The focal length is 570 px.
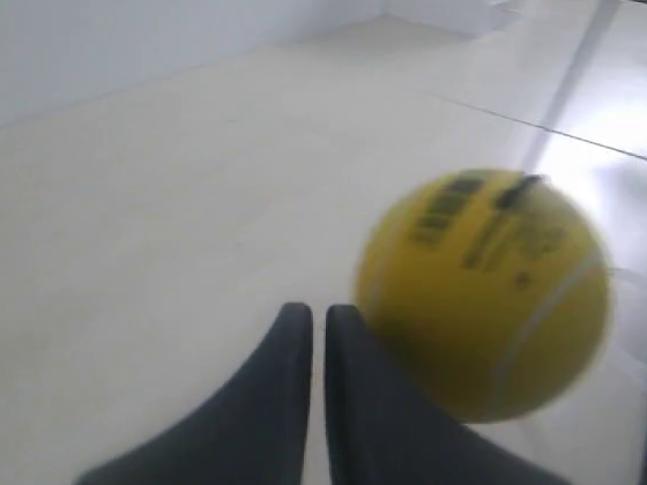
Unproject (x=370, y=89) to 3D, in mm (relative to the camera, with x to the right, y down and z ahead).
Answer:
(74, -244, 893)

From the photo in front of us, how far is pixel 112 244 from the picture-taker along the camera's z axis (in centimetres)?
50.8

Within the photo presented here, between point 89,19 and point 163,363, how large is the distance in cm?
50.6

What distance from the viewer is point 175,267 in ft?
1.604

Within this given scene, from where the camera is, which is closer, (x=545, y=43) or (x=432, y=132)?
(x=432, y=132)

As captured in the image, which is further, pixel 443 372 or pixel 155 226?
pixel 155 226

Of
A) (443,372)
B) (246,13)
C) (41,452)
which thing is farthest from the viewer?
(246,13)

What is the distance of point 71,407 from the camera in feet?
1.209

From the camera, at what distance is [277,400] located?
0.078 m

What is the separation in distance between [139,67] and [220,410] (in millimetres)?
816

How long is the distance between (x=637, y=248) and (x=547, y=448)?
29.4cm

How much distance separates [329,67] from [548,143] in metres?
0.392

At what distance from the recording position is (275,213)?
0.573 m

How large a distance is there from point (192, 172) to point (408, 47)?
2.117 ft

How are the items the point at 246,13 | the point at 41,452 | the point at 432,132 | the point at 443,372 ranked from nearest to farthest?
1. the point at 443,372
2. the point at 41,452
3. the point at 432,132
4. the point at 246,13

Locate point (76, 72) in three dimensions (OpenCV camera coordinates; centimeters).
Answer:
(-31.4, -21.7, 72.3)

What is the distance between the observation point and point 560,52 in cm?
116.3

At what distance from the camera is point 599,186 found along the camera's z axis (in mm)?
681

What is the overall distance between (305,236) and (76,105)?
0.404m

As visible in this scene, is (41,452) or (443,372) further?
(41,452)

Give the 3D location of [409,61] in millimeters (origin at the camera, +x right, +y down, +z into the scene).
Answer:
(158, -333, 1032)

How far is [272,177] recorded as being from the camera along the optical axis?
2.074ft

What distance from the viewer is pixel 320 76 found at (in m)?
0.925
